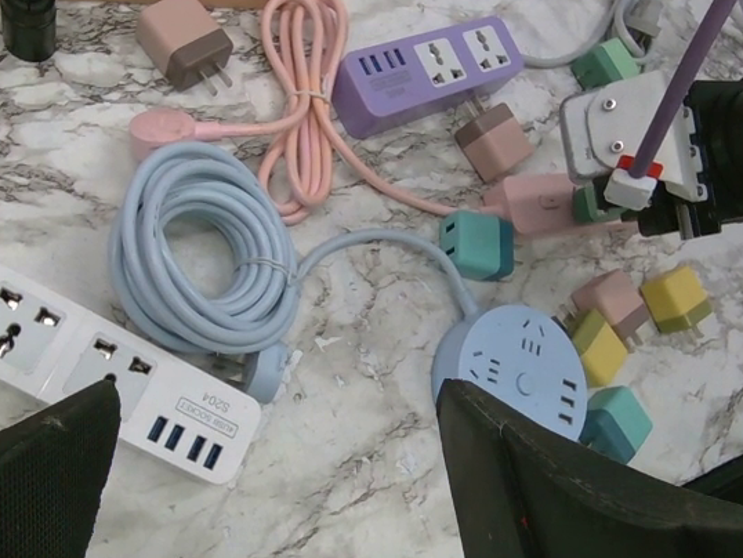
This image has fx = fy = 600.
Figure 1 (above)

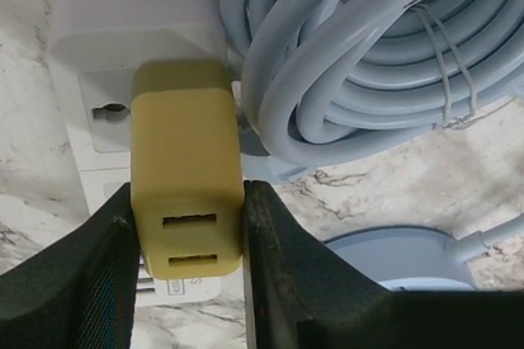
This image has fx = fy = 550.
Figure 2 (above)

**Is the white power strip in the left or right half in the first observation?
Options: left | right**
left

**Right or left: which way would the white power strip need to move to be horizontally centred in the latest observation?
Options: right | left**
right

